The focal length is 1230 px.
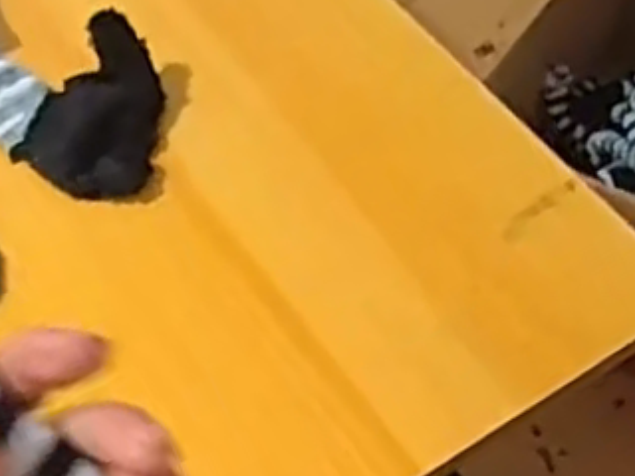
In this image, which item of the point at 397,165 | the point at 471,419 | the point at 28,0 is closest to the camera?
the point at 471,419

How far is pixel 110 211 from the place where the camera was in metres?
0.523

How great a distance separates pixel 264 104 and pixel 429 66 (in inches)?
3.05

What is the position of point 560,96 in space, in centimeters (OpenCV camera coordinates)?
(20.7, -12.0, 106.0)

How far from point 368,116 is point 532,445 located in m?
0.541

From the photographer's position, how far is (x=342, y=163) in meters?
0.534

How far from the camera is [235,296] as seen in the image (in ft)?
1.627

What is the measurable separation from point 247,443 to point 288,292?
7.0cm

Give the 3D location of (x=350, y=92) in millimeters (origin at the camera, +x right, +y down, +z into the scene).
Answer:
(15, -65, 554)

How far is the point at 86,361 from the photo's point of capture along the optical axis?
0.933ft

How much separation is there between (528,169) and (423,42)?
0.275 ft

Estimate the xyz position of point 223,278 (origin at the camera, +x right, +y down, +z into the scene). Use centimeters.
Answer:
(-3.9, 1.7, 50.1)

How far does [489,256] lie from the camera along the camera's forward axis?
1.658 feet

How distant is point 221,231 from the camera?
515 mm

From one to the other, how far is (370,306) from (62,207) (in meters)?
0.139

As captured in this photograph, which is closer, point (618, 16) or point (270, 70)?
point (270, 70)

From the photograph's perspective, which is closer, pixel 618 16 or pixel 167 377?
pixel 167 377

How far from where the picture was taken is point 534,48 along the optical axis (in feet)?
3.441

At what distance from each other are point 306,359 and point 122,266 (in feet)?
0.290

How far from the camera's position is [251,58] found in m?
0.570

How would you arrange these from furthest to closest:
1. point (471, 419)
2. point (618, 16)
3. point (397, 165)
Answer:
point (618, 16) → point (397, 165) → point (471, 419)

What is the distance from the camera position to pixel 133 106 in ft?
1.749

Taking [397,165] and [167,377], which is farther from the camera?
[397,165]
